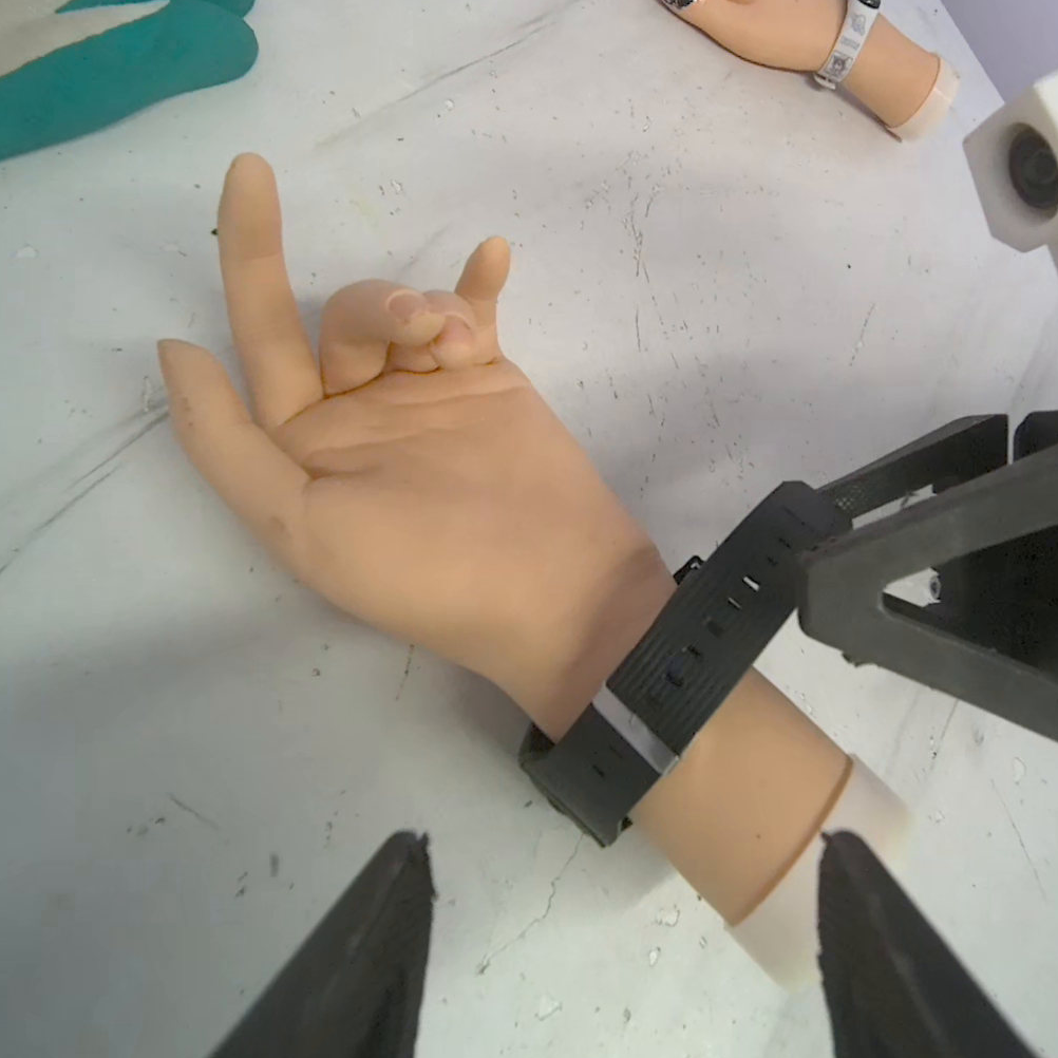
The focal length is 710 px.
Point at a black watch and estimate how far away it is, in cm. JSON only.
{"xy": [688, 660], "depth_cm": 16.4}
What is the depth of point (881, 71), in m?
0.440
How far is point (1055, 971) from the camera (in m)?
0.261
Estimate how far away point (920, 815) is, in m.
0.261
